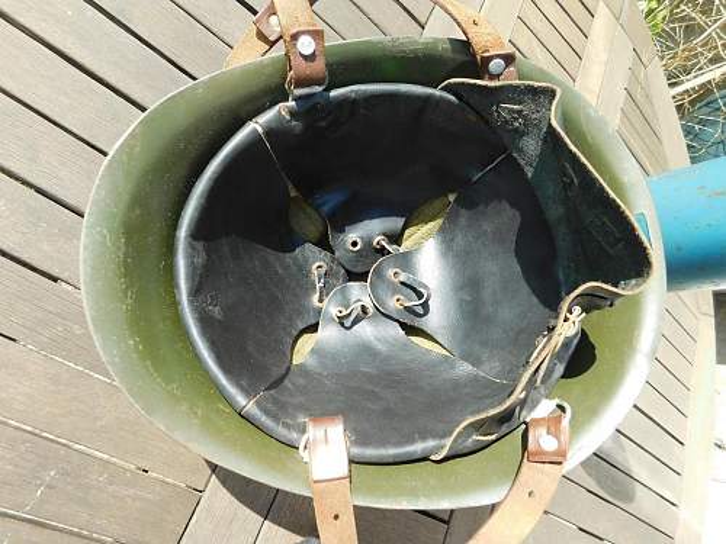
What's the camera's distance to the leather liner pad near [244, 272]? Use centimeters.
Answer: about 52.4 centimeters
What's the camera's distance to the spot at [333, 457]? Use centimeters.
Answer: about 44.4 centimeters
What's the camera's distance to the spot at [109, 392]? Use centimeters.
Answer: about 55.6 centimeters
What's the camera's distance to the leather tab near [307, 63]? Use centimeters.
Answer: about 46.5 centimeters
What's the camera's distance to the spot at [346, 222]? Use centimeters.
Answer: about 57.6 centimeters
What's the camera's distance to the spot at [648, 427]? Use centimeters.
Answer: about 75.0 centimeters
